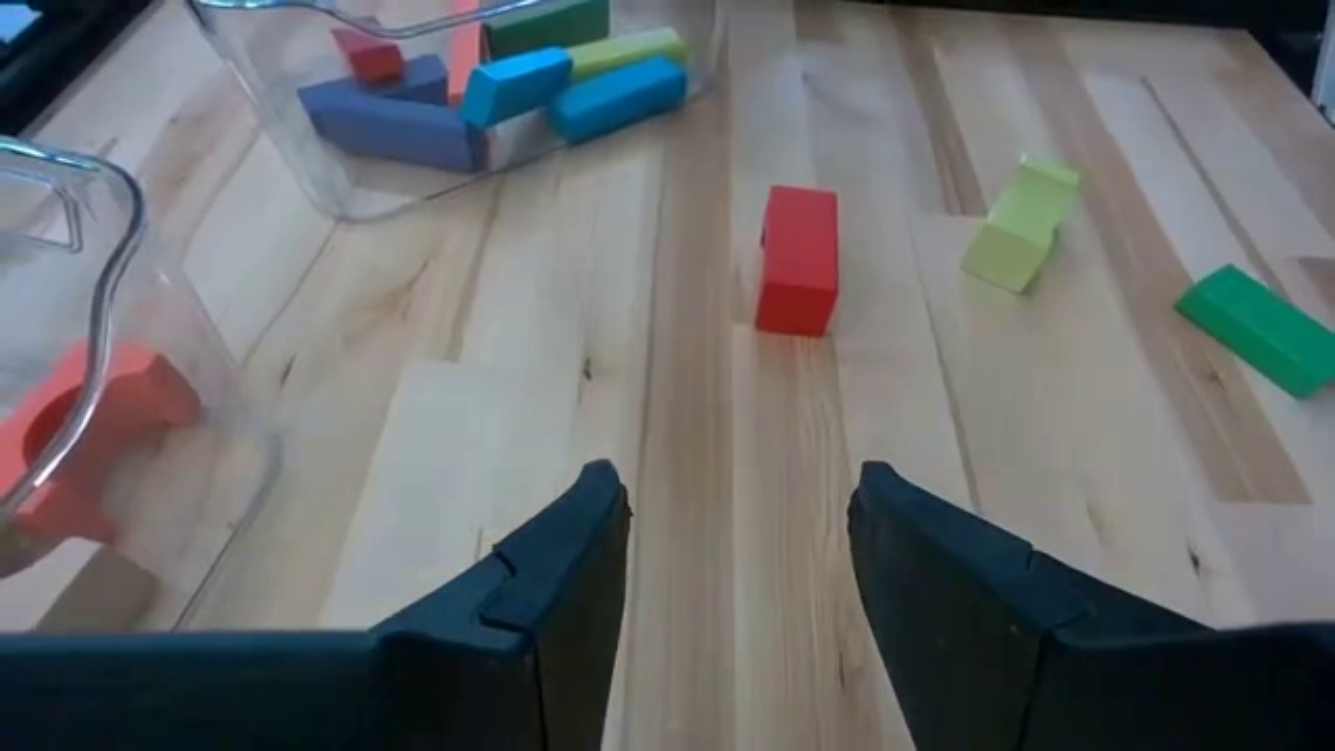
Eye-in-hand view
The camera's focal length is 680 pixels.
For a 0.61 inches opening, is the yellow-green block seen at <1023, 224> narrow enough? Answer yes or no.
=> no
The green block seen at <1256, 328> to the red block seen at <793, 257>, how far?
=> I'd say 8 inches.
Where along the depth axis is the yellow-green block seen at <1023, 224>, counting from the camera?
=> I'd estimate 12 inches.
Confirm or deny: the red block seen at <793, 257> is wider than 0.6 inches. Answer yes or no.
=> yes
